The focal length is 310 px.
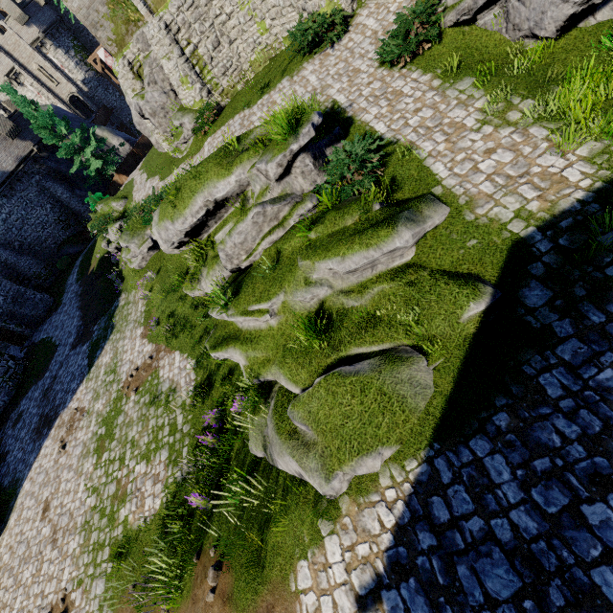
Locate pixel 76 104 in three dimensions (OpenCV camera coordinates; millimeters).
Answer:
(-33092, -28964, 44031)

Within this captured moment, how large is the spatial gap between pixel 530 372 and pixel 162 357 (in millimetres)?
13372

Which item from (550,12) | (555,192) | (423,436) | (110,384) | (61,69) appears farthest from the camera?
(61,69)

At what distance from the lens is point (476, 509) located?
162 inches

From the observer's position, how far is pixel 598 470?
3.68 metres

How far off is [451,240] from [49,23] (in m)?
57.1

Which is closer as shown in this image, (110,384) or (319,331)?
(319,331)

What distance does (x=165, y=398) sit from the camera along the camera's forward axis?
11922 mm

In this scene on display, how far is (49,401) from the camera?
18.3m

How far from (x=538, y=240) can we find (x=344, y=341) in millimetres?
3833

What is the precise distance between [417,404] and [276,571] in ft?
12.3

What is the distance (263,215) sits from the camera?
27.9 feet

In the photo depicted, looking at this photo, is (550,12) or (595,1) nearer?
(595,1)

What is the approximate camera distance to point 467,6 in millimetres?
7949

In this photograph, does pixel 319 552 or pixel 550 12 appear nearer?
pixel 319 552

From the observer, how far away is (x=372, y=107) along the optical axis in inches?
370

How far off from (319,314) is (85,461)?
13149 millimetres

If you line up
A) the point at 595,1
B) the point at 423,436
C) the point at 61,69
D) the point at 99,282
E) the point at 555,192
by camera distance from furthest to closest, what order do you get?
the point at 61,69 > the point at 99,282 > the point at 595,1 > the point at 555,192 > the point at 423,436

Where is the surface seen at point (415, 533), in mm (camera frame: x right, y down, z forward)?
(1537, 3202, 4332)

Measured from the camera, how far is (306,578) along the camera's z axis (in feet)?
15.9

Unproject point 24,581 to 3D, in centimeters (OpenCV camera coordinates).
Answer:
(-1052, 1027, 1143)

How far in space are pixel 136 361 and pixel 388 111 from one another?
1461cm

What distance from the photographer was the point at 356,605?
14.2 feet
